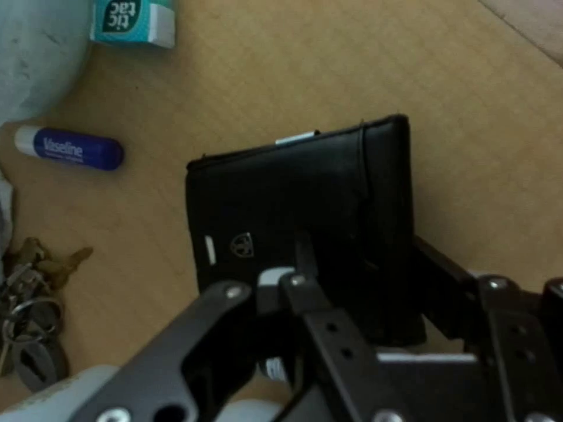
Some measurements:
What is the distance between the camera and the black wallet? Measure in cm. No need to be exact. 16
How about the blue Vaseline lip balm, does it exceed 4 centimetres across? No
